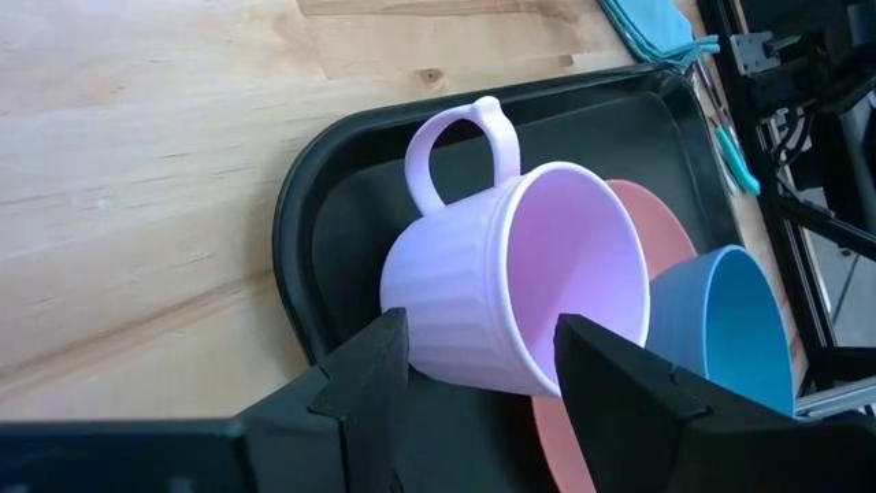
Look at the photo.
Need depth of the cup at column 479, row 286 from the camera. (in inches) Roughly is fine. The depth is 6 inches.
